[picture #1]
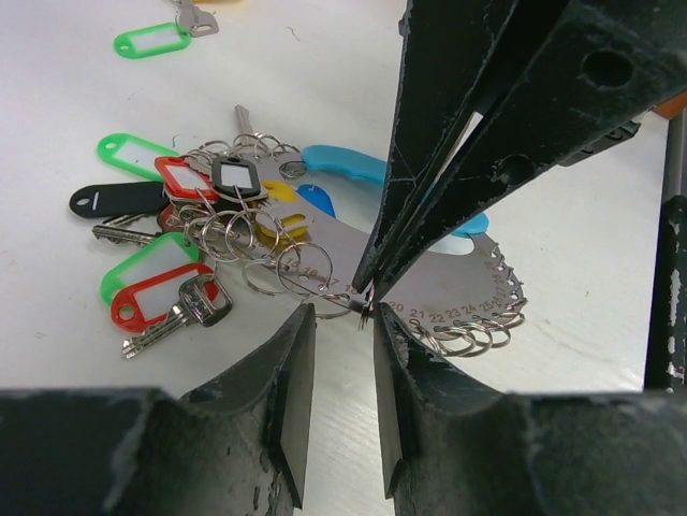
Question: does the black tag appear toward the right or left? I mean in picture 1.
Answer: left

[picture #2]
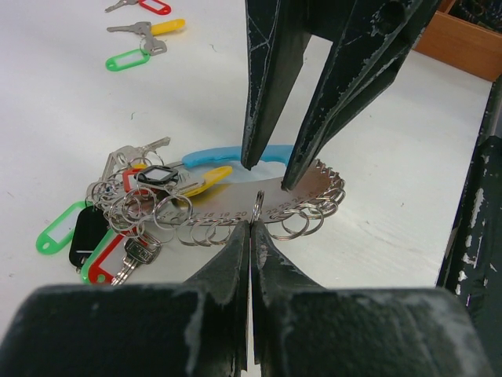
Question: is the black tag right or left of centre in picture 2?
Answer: left

